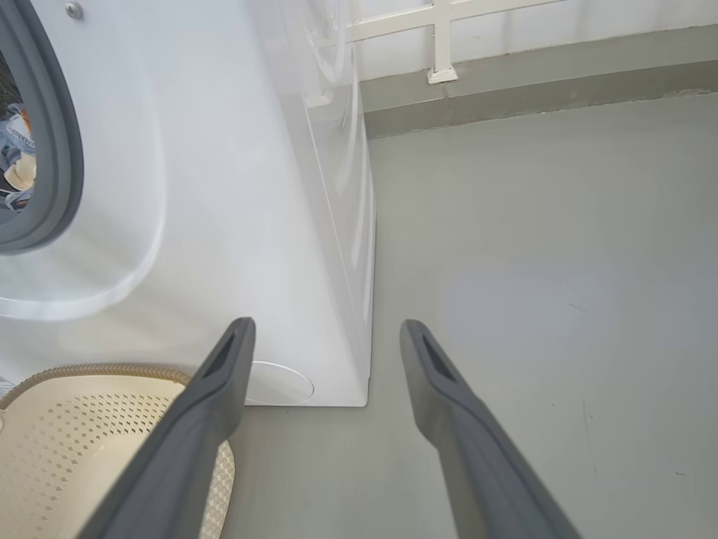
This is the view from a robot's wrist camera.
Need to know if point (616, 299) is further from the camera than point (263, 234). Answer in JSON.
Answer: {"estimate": true}
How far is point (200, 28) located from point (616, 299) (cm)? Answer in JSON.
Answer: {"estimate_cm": 54.7}
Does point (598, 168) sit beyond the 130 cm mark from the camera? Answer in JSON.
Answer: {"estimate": false}
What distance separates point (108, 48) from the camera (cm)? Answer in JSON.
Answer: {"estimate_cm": 17.3}
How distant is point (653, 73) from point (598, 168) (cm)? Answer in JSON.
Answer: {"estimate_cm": 30.7}
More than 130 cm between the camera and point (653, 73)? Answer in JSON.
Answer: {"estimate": false}
